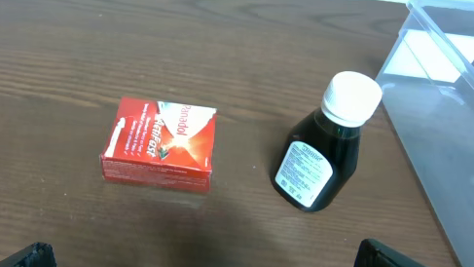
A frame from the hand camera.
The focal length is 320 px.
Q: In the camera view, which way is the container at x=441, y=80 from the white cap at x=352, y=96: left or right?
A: Right
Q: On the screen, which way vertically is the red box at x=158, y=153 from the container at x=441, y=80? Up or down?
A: Down
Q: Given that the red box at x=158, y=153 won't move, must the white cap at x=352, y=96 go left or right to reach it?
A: Left
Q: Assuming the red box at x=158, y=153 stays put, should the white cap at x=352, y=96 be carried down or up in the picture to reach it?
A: Down
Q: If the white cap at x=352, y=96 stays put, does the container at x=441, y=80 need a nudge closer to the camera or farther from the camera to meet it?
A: Closer
